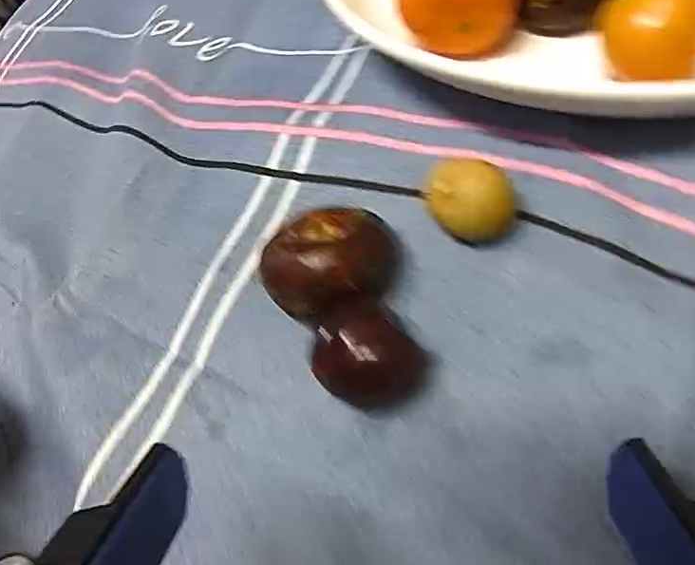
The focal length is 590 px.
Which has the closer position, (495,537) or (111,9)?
(495,537)

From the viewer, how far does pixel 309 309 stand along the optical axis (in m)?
0.173

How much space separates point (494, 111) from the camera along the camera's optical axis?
20.7cm

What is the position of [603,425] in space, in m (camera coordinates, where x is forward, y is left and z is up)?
(0.142, -0.068, -0.038)

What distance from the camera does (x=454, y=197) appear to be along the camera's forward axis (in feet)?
0.557

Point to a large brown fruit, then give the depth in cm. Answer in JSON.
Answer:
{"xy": [328, 259], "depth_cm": 17.2}

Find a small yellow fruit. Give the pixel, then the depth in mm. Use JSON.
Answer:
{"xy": [470, 199], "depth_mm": 168}

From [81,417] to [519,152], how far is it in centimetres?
18.6

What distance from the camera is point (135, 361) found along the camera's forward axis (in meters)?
0.204

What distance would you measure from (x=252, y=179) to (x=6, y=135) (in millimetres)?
210

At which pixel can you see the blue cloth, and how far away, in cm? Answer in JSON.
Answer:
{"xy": [598, 430], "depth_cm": 14.2}

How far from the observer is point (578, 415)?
0.146m

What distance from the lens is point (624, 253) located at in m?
0.163

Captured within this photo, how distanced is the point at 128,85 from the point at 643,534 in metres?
0.307

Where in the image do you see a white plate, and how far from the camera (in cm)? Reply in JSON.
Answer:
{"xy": [598, 88], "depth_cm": 15.3}

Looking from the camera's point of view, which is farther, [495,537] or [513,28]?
[513,28]

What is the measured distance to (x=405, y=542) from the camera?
0.145 meters

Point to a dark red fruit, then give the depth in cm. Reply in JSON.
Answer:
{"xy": [367, 356], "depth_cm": 15.6}

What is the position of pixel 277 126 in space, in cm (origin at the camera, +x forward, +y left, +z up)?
(24.0, 3.0, 6.5)

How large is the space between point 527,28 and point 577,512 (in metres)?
0.180

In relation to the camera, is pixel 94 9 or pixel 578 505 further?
pixel 94 9

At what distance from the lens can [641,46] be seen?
0.522ft
